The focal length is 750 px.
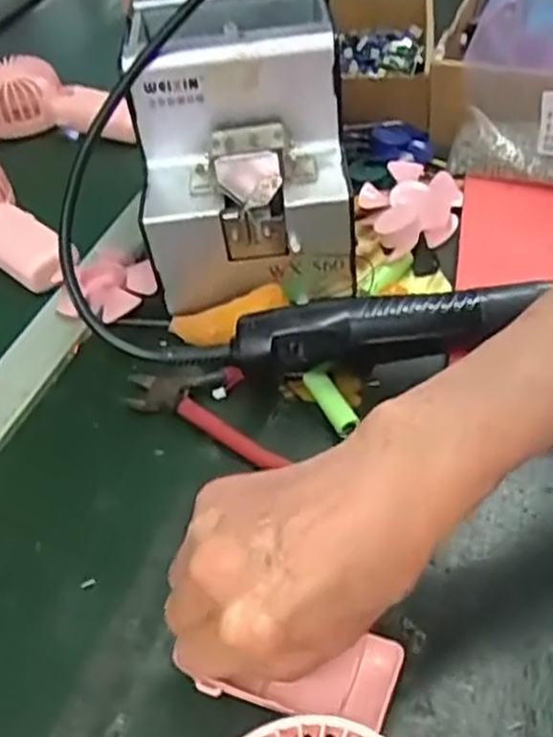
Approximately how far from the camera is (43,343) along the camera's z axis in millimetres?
485

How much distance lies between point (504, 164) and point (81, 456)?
35.2 centimetres

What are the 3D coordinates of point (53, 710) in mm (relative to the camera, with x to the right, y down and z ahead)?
(-99, 152, 327)

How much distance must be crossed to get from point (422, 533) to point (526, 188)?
0.32 meters

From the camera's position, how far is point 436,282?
0.49m

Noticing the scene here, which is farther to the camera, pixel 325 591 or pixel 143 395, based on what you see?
pixel 143 395

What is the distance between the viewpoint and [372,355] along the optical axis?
43.0 centimetres

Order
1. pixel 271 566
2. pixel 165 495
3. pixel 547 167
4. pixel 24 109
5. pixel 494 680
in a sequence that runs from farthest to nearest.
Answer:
pixel 24 109 > pixel 547 167 > pixel 165 495 > pixel 494 680 > pixel 271 566

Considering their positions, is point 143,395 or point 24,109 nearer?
point 143,395

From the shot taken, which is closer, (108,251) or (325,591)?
(325,591)

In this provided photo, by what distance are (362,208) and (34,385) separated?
0.26 m

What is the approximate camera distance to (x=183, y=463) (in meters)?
0.42

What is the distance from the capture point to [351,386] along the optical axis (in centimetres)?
44.4

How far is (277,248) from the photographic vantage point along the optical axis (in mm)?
462

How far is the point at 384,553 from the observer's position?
27.6cm

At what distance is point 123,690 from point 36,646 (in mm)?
52

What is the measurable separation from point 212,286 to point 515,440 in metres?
0.25

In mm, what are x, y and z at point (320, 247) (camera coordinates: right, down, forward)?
(27, -73, 458)

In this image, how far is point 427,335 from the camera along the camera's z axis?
418 millimetres

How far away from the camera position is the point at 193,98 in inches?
17.89

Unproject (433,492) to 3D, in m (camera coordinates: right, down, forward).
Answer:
(0.060, 0.047, 0.280)

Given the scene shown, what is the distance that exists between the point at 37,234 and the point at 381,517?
0.38 metres

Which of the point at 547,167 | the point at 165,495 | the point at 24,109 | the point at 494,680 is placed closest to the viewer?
the point at 494,680
